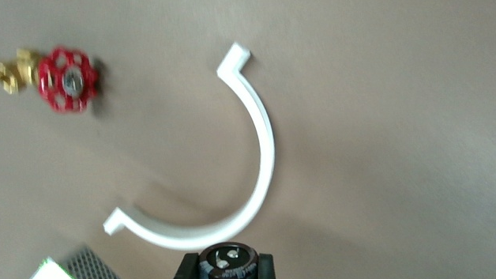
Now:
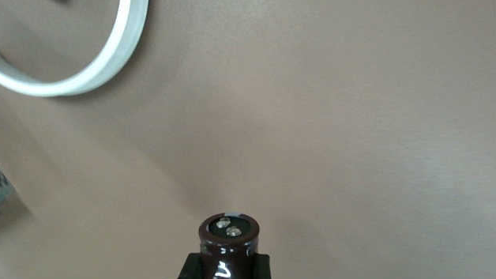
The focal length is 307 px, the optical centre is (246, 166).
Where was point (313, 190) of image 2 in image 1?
out of view
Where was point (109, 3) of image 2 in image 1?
[238, 159]
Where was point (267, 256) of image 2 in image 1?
on the gripper
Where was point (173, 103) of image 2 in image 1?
[305, 233]
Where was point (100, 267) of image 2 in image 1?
out of view
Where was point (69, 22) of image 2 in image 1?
[201, 178]
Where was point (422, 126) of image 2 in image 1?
out of view
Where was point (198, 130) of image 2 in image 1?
[331, 252]
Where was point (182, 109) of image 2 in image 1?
[314, 237]
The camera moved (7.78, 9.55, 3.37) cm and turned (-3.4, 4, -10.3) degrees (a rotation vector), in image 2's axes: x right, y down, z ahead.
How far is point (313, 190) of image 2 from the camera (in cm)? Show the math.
Match in image 1: out of view, so can't triangulate
Depth ≈ 23.2 cm
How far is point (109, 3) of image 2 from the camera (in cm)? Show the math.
Match in image 1: (238, 159)
Lens distortion: small
Corrected for the turn = (238, 159) rotated by (3.4, -4, 10.3) degrees = (220, 137)
Shift in y = 137 − 3 = 134 px
Pixels from centre = 137 − 166 = -29 px
Depth = (focal length × move down − pixels from centre × move ahead) / shift = (307 × 9.55 − (-29) × 3.37) / 134 = (2931.85 − (-97.73)) / 134 = 3029.58 / 134 = 22.6 cm
